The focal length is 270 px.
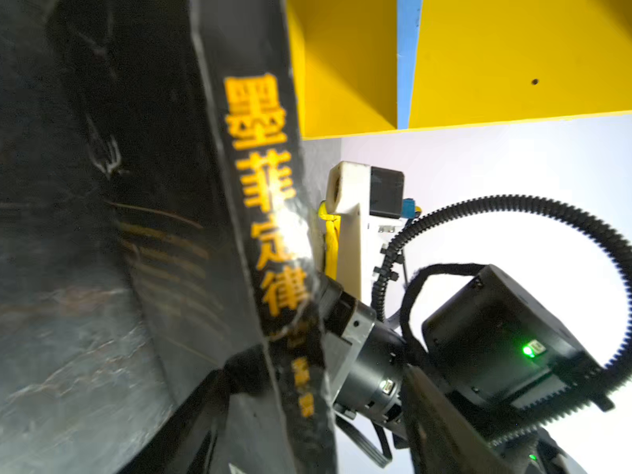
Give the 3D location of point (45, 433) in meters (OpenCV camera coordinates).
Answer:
(-0.109, 0.074, 0.105)

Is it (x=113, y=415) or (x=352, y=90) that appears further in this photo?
(x=352, y=90)

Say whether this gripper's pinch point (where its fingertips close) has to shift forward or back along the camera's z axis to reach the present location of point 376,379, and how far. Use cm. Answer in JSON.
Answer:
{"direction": "forward", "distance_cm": 6.1}

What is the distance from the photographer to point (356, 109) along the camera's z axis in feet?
1.096

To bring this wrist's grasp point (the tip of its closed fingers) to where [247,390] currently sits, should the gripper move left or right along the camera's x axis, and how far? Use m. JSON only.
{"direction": "left", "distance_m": 0.018}

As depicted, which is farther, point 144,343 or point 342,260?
point 342,260

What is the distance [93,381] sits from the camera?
0.399 ft

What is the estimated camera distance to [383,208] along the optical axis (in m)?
0.168

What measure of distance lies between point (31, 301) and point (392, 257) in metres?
0.181

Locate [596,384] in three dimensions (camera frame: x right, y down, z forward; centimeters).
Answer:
(13.2, 6.5, 12.9)

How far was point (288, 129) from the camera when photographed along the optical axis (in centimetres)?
5.8

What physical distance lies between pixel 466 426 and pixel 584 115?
35.3cm

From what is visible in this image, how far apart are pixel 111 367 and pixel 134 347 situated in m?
0.013

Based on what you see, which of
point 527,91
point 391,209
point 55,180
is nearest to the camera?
point 55,180

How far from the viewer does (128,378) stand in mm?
138

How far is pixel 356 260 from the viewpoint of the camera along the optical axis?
6.83 inches

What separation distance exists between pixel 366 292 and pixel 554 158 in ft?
2.251

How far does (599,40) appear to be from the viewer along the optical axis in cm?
26.4

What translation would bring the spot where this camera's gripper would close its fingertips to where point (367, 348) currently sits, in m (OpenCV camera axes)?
(0.033, 0.011, 0.062)

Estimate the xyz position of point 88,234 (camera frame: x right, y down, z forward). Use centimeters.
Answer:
(-10.2, -0.1, 11.7)

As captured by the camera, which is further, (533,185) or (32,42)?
(533,185)

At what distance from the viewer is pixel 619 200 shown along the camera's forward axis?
566 mm

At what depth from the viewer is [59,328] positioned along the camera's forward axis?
0.108 metres

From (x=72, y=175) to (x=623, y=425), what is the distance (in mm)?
901

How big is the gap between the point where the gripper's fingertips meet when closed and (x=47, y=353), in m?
0.106

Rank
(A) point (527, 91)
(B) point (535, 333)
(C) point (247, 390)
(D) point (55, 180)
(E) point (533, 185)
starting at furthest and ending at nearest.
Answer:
(E) point (533, 185) > (A) point (527, 91) > (B) point (535, 333) > (D) point (55, 180) > (C) point (247, 390)

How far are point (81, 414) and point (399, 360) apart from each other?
0.537 feet
